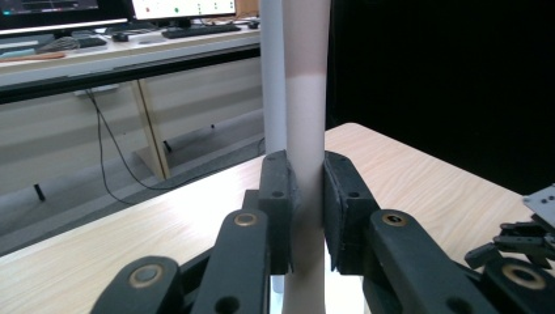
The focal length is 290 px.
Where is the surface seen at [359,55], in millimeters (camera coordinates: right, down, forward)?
(394, -492, 1370)

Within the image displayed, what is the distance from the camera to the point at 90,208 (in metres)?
1.405

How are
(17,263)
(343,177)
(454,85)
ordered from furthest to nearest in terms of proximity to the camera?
(454,85) > (17,263) > (343,177)

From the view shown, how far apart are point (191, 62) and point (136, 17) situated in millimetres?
682

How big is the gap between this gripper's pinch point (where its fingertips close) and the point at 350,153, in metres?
0.556

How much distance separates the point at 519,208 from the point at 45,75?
50.51 inches

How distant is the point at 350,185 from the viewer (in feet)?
0.264

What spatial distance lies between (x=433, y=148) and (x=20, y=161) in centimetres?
170.2

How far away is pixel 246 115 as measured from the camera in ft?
7.683

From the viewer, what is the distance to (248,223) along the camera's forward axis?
6.8cm

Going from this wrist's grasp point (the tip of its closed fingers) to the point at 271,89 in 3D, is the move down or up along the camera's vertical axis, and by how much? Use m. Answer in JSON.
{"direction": "up", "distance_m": 0.059}

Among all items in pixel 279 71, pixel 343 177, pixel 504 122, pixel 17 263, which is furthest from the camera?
pixel 504 122

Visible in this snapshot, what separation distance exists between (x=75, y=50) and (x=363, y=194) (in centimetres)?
149.8

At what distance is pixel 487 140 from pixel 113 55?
1.505 metres

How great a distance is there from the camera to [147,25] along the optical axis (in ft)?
5.428

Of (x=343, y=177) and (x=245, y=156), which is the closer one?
(x=343, y=177)

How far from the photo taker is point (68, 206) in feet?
4.664

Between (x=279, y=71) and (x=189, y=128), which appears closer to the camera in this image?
(x=279, y=71)

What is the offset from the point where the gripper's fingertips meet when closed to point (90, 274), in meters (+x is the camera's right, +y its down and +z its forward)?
(-0.266, 0.153, 0.273)

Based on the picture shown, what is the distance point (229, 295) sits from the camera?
0.049 metres

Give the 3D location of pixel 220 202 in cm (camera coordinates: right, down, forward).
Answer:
(-10.2, 8.0, 50.8)

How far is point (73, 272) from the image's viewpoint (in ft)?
1.272

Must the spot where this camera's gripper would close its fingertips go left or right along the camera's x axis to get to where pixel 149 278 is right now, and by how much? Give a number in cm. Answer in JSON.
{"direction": "left", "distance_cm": 3.4}

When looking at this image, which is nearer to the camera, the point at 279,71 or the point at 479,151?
the point at 279,71

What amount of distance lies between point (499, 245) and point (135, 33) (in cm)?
176.2

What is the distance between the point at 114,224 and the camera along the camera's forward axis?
46.5cm

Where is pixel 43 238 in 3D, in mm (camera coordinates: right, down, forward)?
(-1035, 361, 1247)
